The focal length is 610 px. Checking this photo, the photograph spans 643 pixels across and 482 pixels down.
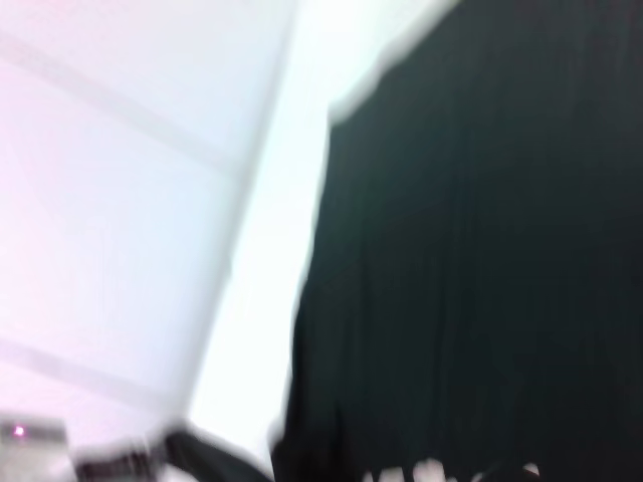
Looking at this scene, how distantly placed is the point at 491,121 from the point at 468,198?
0.07 metres

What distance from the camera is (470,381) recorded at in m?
0.41

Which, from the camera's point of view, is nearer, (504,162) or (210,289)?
(504,162)

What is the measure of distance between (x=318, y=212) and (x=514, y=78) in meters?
0.34

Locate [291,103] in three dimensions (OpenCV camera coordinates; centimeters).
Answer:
(-6.4, -25.3, 110.6)

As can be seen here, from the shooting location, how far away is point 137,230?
3.288ft

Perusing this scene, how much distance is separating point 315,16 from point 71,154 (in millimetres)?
529

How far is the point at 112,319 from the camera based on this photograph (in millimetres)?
956

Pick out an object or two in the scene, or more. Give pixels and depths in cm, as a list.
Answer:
- black shirt [482, 251]: 45.3 cm

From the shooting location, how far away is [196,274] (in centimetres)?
103.8

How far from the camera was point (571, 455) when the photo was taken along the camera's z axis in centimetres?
32.0

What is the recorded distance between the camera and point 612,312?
0.33 m

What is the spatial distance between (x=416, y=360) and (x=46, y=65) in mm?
815

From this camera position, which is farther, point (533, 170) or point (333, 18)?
point (333, 18)

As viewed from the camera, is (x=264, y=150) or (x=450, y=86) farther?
(x=264, y=150)

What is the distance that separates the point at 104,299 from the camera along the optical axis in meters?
0.96

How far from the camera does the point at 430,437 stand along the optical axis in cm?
42.2

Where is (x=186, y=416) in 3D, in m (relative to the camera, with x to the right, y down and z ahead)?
(-0.226, 0.278, 0.983)
